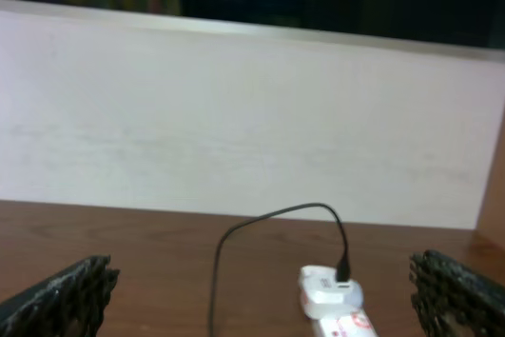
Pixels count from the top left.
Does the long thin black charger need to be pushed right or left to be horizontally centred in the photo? left
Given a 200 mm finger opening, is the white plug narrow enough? Yep.
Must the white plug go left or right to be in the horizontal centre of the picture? left
